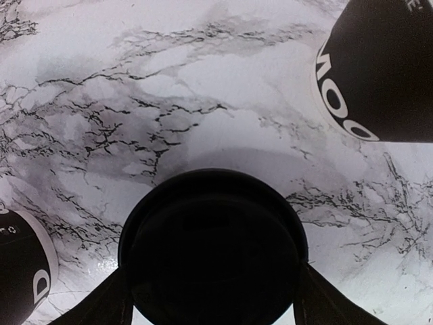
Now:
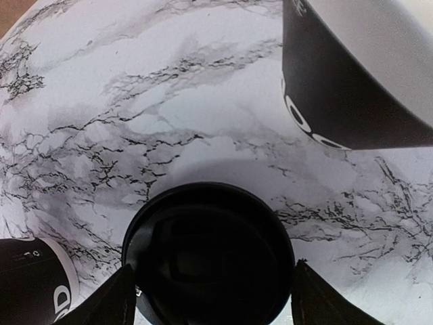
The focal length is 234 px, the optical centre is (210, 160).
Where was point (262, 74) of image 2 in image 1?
[291, 55]
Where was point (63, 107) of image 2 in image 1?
[59, 58]
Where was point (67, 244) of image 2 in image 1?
[46, 219]
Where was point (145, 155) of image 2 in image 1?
[157, 120]
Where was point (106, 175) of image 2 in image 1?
[105, 139]
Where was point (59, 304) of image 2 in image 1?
[38, 292]
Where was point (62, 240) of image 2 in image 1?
[41, 214]
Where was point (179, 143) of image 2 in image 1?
[199, 111]
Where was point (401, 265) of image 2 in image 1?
[394, 256]
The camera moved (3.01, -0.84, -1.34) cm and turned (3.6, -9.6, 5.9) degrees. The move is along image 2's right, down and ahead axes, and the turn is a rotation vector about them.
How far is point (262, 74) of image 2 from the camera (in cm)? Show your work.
Match in image 1: (291, 55)
Lens distortion: too large to triangulate
Depth ≈ 12.9 cm
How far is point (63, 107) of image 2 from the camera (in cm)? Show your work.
Match in image 1: (59, 58)
Lens distortion: too large to triangulate
Depth ≈ 15.3 cm
